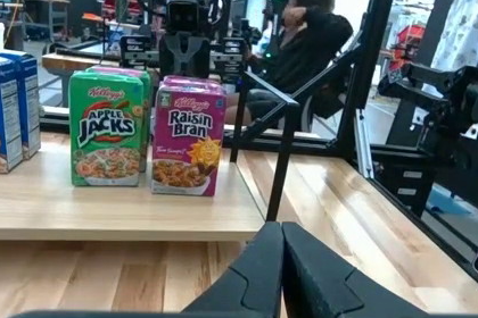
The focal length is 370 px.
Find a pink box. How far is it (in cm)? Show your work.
Pixel: (191, 105)
Edges: (181, 194), (192, 84)
Size in the image = sqrt((192 - 181)^2 + (194 - 84)^2) = 111 px
Actual size: about 12.5 cm
Distance from the camera = focal length * actual size / size in the image = 370 * 12.5 / 111 = 41.7 cm
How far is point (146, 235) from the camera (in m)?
0.36
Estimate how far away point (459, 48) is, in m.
2.93
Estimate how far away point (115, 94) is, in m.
0.41
